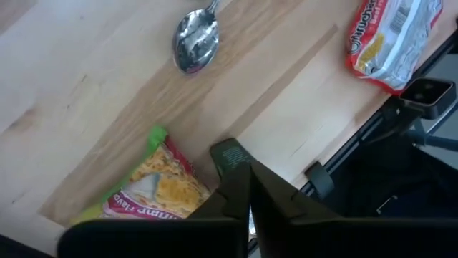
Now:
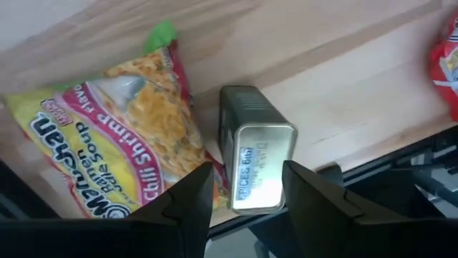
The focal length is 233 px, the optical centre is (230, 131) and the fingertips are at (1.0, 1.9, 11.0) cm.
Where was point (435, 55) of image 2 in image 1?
[349, 63]
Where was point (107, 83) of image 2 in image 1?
[135, 186]
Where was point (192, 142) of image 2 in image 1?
[205, 199]
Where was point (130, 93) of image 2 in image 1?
[153, 186]
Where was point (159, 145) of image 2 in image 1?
[186, 212]
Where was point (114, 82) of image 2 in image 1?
[139, 184]
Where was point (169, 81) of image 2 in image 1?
[175, 167]
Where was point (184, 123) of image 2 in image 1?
[196, 189]
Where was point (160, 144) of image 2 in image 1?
[186, 210]
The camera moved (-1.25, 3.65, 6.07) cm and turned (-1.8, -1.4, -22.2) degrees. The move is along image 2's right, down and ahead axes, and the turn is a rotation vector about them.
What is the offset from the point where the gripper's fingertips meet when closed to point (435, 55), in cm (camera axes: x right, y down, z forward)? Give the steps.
Same point in image 1: (349, 63)
Lens distortion: small
Corrected for the turn = (349, 63) rotated by (1.8, 1.4, 22.2) degrees = (376, 107)
Shift in x = 376 - 435 = -59 px
Pixels from centre = 376 - 230 = 146 px
Depth = (focal length * move right - pixels from centre * move ahead) / shift = (233 * (-1.25) - 146 * 6.07) / (-59) = (-291.25 - 886.22) / (-59) = -1177.47 / (-59) = 20.0 cm
Right of the camera ≈ 17.9 cm
Down from the camera ≈ -6.6 cm
From the fingertips = (right, down, depth) - fingertips = (17.9, -6.6, 20.0) - (1.0, 1.9, 11.0) = (16.9, -8.5, 9.0) cm
Between the fingers? no
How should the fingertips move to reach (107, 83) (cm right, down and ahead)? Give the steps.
Same point in image 1: (135, 186)
Lens distortion: small
Corrected for the turn = (135, 186) rotated by (1.8, 1.4, 22.2) degrees = (130, 140)
Shift in y = 140 - 83 = 57 px
Pixels from centre = 140 - 131 = 9 px
Depth = (focal length * move down - pixels from centre * move ahead) / shift = (233 * 3.65 - 9 * 6.07) / 57 = (850.45 - 54.63) / 57 = 795.82 / 57 = 14.0 cm
Right of the camera = (x - centre x) * depth / focal length = (107 - 230) * 14.0 / 233 = -7.4 cm
Down from the camera = (y - centre y) * depth / focal length = (83 - 131) * 14.0 / 233 = -2.9 cm
From the fingertips = (right, down, depth) - fingertips = (-7.4, -2.9, 14.0) - (1.0, 1.9, 11.0) = (-8.4, -4.8, 3.0) cm
Between the fingers? no
